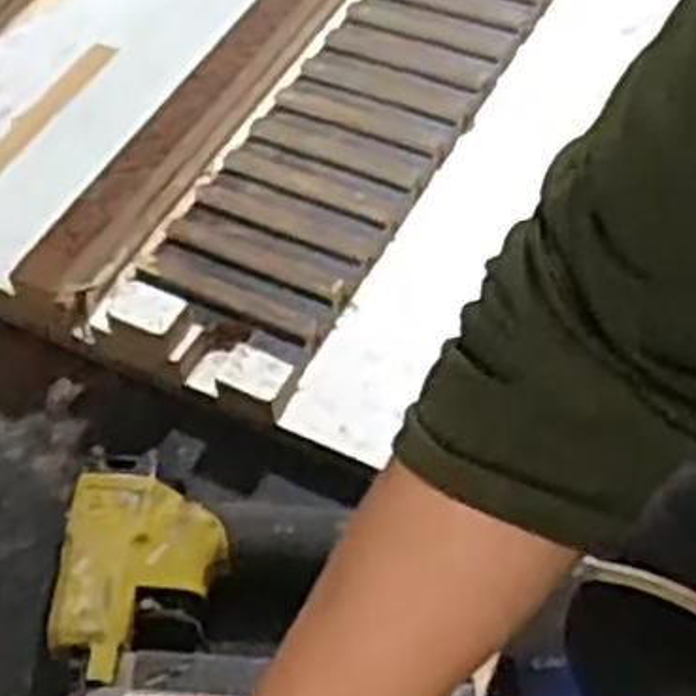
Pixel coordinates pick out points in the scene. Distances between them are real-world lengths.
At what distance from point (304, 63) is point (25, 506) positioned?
335 mm

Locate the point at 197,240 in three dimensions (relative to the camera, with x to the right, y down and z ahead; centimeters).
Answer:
(-8.5, -6.0, 64.8)

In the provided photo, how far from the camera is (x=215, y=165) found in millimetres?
708

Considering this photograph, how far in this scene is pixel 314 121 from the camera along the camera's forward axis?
718 mm

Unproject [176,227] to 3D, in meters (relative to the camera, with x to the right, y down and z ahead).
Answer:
(-0.100, -0.070, 0.670)

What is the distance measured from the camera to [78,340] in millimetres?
643

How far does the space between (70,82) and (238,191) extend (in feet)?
0.559

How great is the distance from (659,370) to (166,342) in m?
0.328

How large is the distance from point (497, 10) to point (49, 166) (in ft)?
1.025

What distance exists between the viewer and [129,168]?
2.209 ft

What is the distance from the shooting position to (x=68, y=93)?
75.7cm

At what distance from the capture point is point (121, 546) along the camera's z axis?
0.537 m

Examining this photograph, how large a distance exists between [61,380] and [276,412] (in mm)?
131

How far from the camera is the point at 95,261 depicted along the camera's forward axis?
2.077 ft

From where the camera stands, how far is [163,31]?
81.0 cm

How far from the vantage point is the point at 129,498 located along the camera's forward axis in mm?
549

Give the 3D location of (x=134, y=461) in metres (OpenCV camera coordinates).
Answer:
(-0.104, 0.055, 0.563)
